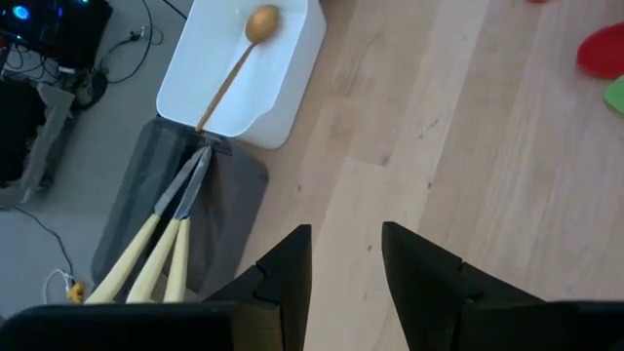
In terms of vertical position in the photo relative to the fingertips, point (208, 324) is further down.
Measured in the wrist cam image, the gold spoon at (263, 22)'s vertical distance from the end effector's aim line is 10.4cm up.
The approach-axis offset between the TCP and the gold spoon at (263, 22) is 33.8cm.
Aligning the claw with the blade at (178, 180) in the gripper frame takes 17.4cm left and 7.6cm down.
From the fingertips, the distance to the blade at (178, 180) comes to 31.9cm.
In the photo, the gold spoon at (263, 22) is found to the left of the gripper.
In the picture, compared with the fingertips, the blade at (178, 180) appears higher.
